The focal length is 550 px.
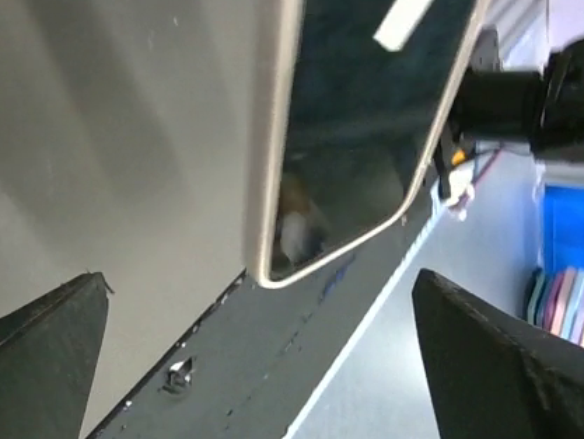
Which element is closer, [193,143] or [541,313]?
[193,143]

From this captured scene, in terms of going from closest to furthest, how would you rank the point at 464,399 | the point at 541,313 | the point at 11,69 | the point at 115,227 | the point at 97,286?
the point at 464,399 < the point at 97,286 < the point at 11,69 < the point at 115,227 < the point at 541,313

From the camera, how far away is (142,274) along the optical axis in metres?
0.236

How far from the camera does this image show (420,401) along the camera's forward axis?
0.543m

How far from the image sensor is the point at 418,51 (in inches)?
6.21

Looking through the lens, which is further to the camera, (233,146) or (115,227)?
(233,146)

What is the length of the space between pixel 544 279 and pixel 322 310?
0.587m

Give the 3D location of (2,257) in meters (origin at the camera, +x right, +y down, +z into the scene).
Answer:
(-0.100, 0.013, 0.182)

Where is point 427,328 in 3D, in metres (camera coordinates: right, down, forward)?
(0.034, 0.027, 0.139)

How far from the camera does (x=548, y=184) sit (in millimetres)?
815

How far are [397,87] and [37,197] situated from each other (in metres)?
0.128

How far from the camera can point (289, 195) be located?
155mm

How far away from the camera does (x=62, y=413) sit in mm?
115

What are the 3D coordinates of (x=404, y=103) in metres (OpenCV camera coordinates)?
(0.034, -0.035, 0.169)

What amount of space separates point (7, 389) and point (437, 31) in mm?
140

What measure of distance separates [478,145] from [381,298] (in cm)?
16.9

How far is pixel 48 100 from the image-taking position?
186mm

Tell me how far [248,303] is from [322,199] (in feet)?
0.466

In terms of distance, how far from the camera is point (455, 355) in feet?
0.393

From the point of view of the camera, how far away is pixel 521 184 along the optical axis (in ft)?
2.374

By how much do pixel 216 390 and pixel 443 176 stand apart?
0.909 feet

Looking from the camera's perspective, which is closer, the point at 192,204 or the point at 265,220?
the point at 265,220

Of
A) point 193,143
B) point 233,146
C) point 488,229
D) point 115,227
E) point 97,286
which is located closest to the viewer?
point 97,286
